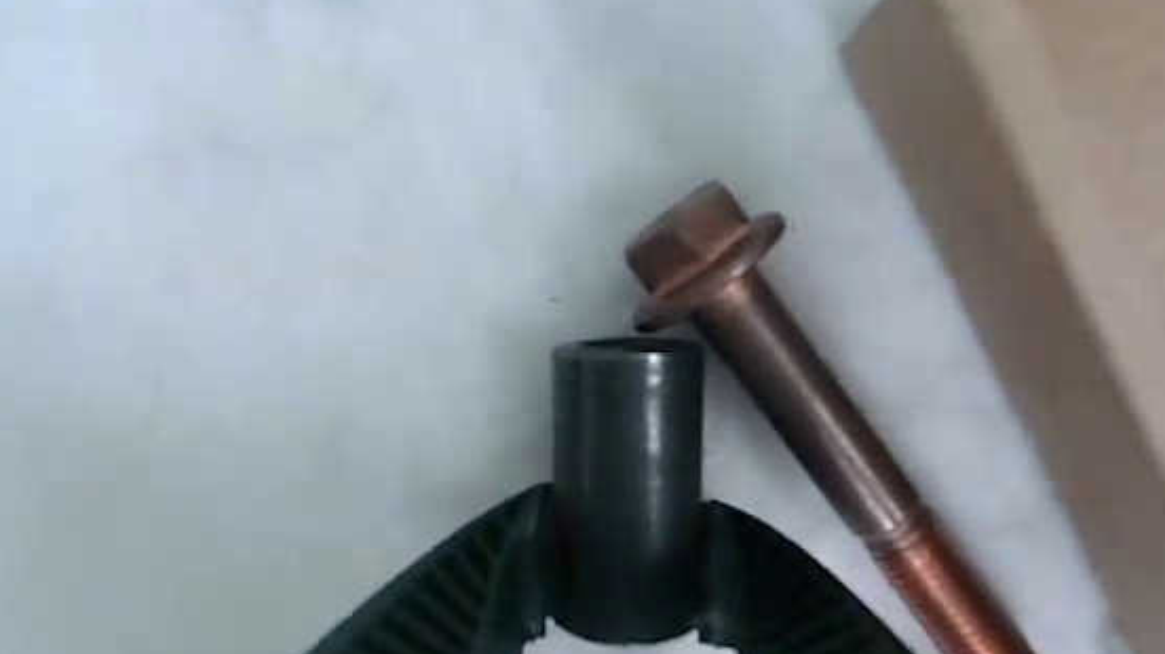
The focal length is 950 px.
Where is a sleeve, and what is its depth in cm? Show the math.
Location: (627, 444)
Endpoints: (554, 489), (701, 489)
Size in the image = 701 - 554 = 147 px
Real size: about 1.7 cm
Depth = focal length * real size / size in the image = 950 * 1.7 / 147 = 11.0 cm
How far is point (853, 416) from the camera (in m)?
0.109
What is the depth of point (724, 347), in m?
0.106
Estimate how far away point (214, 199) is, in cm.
11.1
